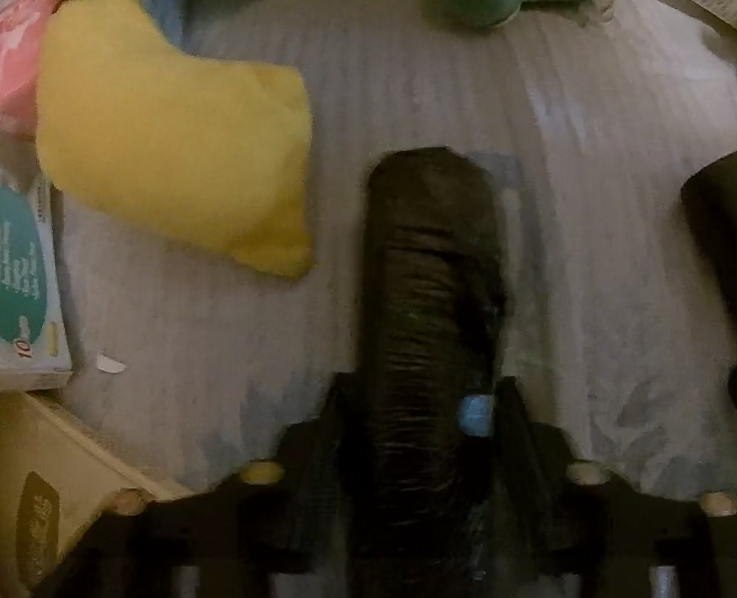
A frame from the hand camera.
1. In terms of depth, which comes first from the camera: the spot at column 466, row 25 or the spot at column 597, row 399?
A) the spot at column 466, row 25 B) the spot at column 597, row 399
B)
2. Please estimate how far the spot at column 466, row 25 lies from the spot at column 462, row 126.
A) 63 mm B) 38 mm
A)
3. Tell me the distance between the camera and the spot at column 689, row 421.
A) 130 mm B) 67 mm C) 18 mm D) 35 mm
A)
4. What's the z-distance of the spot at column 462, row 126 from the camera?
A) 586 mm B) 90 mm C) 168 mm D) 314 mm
C)
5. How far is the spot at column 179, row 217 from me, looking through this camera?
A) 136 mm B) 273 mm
A)
